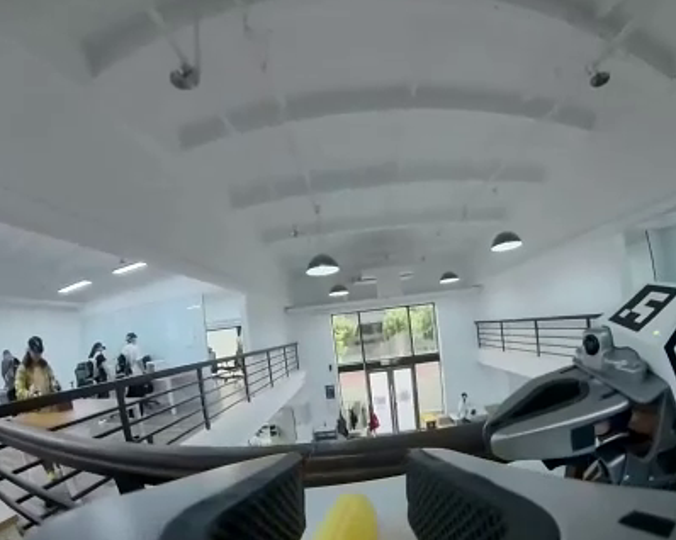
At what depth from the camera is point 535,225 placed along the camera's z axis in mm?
4697

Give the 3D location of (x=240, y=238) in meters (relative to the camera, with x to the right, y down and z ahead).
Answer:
(-1.778, -0.611, 4.653)

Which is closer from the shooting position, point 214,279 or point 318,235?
point 214,279

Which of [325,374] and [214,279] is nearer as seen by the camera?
[214,279]

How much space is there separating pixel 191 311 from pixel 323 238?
10.525ft

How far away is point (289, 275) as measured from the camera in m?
7.41

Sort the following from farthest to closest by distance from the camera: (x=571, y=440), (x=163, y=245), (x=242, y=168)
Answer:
(x=242, y=168)
(x=163, y=245)
(x=571, y=440)

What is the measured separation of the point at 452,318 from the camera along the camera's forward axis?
23.438 ft

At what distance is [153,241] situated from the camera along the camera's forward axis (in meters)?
2.38

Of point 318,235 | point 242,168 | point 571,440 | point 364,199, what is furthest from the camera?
point 318,235

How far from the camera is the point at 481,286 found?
23.178 feet

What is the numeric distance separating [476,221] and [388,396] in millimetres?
5246

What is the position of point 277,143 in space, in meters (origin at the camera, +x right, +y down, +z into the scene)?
(-0.764, -1.633, 3.224)

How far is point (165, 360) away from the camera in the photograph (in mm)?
4548

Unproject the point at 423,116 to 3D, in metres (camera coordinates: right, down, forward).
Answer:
(1.006, -1.921, 2.949)

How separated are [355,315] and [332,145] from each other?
4997 mm

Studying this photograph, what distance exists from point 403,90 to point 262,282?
429.8cm

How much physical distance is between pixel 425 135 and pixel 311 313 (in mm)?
5469

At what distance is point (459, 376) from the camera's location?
6644 mm

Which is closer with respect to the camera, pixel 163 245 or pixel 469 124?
pixel 163 245

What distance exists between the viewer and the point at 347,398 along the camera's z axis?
678.1 cm

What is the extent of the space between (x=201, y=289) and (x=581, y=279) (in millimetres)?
7145

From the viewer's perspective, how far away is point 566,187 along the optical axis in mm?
3862
